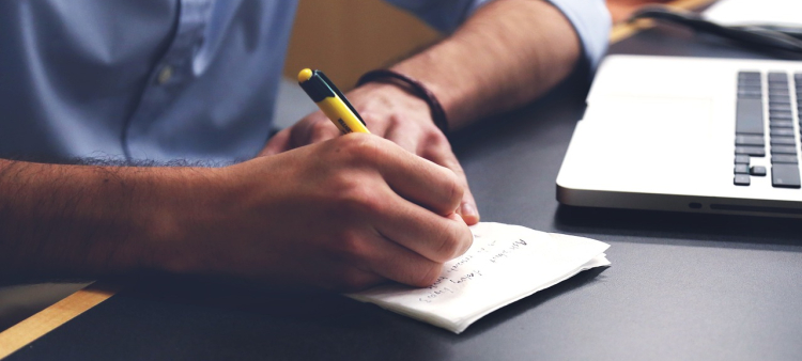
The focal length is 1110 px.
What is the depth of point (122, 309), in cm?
47.0
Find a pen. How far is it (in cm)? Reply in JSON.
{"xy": [332, 101], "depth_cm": 48.9}
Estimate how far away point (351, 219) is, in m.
0.46
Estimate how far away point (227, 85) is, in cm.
79.1
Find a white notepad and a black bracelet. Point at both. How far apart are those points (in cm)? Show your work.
White notepad: pixel (492, 276), depth ≈ 47.6 cm
Black bracelet: pixel (414, 91), depth ≈ 65.7 cm
Gap across the image ≈ 9.9 cm
Depth gap = 65.7 - 47.6 = 18.1 cm
Total distance = √(gap across the image² + depth gap²) = √(9.9² + 18.1²) = 20.6 cm
